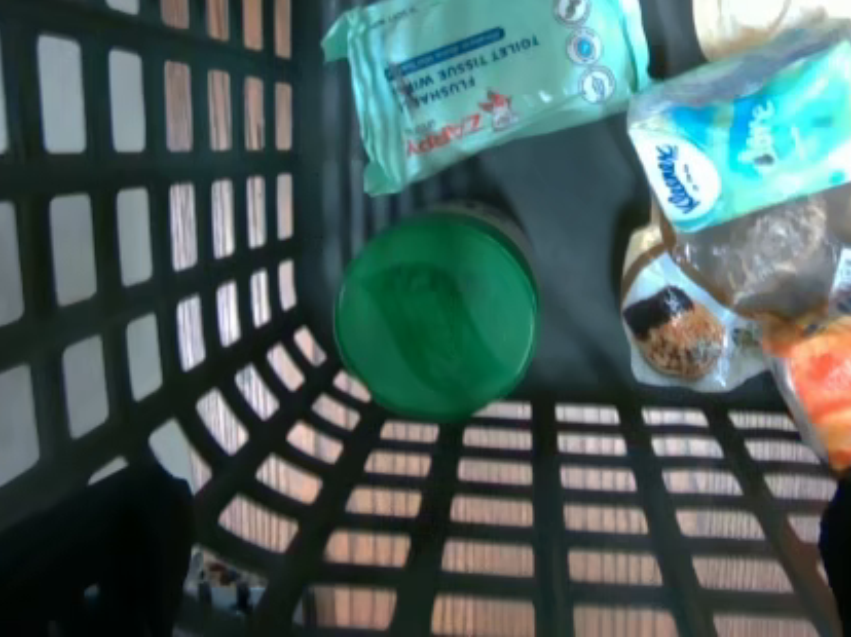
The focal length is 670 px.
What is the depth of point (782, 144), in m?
0.210
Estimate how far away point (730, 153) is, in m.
0.215
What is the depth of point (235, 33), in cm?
21.7
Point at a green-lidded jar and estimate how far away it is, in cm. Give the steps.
Pixel: (438, 307)
Endpoints: (411, 217), (464, 416)
Size in the image = √((464 − 411)² + (416 − 217)²) = 206 px
Actual size ≈ 6.5 cm
Depth = focal length × actual size / size in the image = 670 × 6.5 / 206 = 21.1 cm
